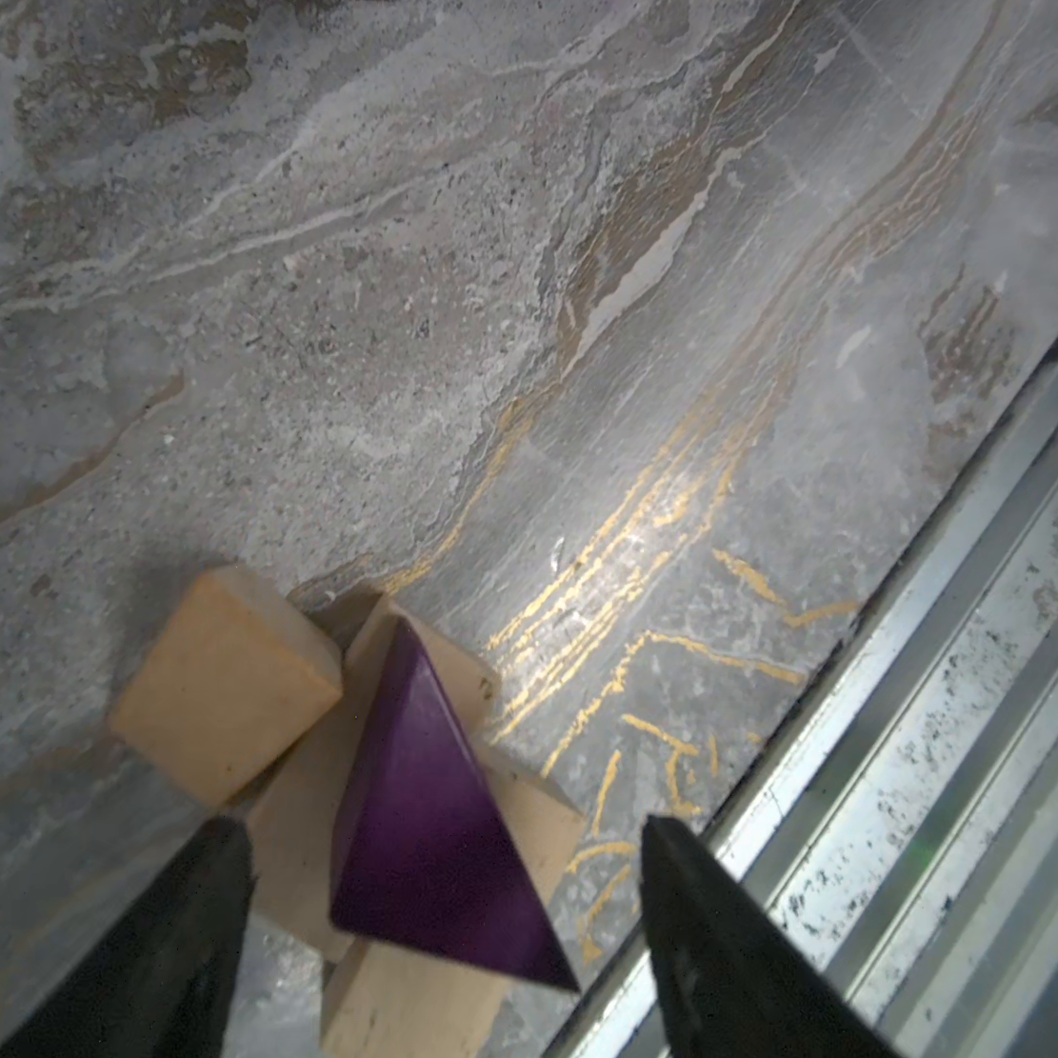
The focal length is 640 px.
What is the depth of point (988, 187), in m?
0.170
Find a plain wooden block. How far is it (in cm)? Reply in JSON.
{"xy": [235, 686], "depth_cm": 10.9}
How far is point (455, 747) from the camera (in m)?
0.098
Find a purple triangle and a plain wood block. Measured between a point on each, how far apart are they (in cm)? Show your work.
Purple triangle: pixel (432, 880), depth: about 9.6 cm
Plain wood block: pixel (426, 1019), depth: about 11.6 cm
Offset across the image: about 3.5 cm
Depth offset = 11.6 - 9.6 = 2.0 cm
Total distance = sqrt(offset across the image^2 + depth offset^2) = sqrt(3.5^2 + 2.0^2) = 4.0 cm
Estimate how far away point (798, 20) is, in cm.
16.3
